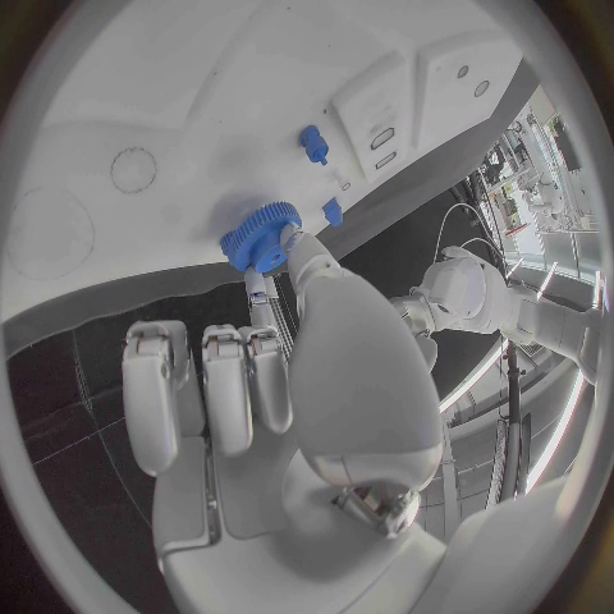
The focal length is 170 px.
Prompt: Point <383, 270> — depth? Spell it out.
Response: eighty-five centimetres

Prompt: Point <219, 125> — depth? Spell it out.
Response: six centimetres

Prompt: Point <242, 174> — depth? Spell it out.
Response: ten centimetres

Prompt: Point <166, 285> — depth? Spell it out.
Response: fifteen centimetres

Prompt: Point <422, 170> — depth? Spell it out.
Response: twenty-two centimetres

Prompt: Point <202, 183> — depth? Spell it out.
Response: nine centimetres

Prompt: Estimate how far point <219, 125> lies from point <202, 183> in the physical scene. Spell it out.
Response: three centimetres

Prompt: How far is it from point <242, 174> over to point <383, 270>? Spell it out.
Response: eighty-nine centimetres

